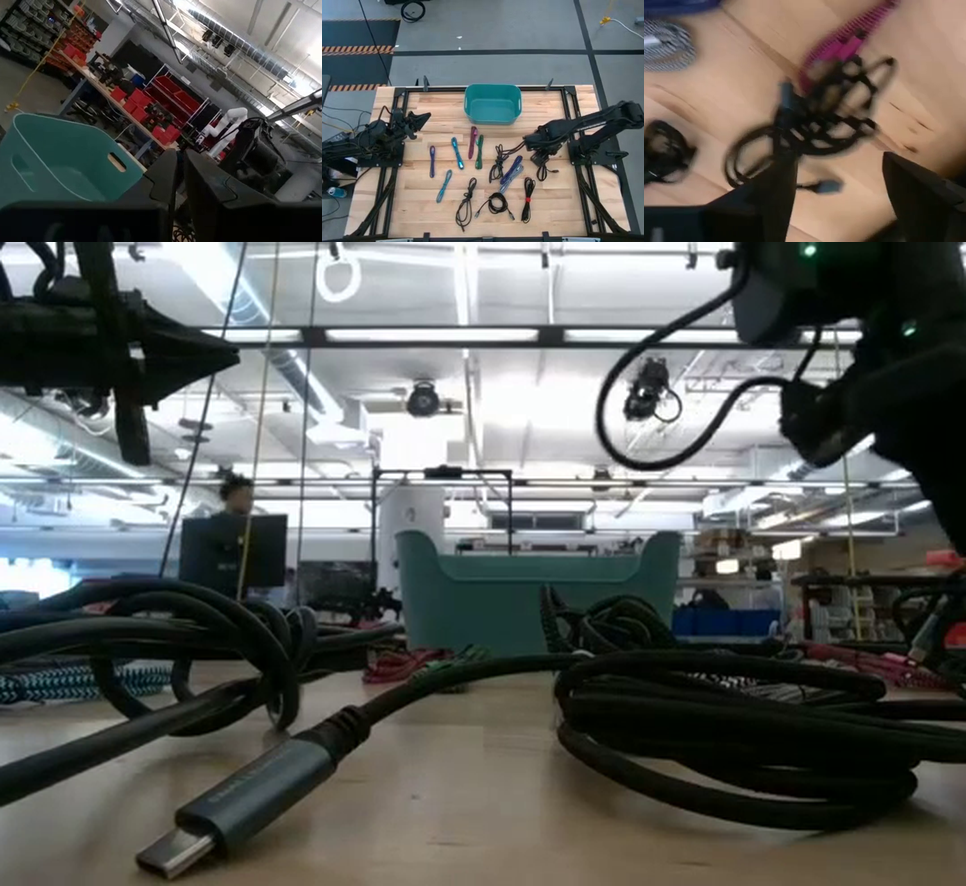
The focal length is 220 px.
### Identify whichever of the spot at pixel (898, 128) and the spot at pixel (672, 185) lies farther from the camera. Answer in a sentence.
The spot at pixel (672, 185), it's more distant.

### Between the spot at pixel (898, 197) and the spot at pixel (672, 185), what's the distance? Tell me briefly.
Around 218mm.

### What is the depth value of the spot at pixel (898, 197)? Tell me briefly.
Estimated at 86mm.

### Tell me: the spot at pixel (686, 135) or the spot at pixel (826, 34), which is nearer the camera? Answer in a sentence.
That would be the spot at pixel (826, 34).

